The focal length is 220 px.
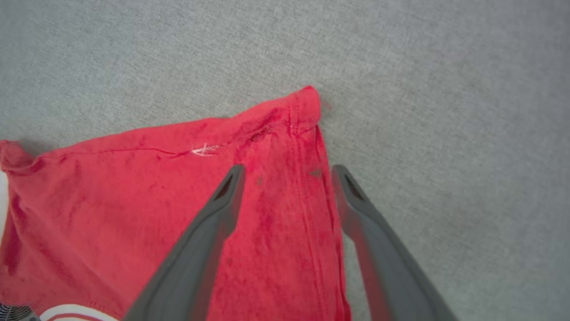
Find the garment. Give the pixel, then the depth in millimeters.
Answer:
(134, 200), 157 millimeters

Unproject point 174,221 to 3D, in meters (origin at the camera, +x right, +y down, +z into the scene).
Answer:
(-0.078, 0.045, 0.154)

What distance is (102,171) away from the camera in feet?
0.52

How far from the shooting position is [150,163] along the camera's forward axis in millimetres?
155

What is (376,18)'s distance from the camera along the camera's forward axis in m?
0.15

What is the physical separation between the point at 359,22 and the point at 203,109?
125 millimetres

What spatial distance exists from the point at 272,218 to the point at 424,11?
0.18 meters

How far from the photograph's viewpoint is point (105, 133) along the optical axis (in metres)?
0.17

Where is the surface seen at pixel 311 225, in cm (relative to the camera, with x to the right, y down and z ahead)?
(1.9, 4.6, 14.9)

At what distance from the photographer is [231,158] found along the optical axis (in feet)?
0.48

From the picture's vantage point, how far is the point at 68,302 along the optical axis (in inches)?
6.97

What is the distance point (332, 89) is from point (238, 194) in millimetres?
99

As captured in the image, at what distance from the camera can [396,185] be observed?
14.7cm

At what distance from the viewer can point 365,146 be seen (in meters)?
0.15

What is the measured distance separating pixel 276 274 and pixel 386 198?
9.4cm
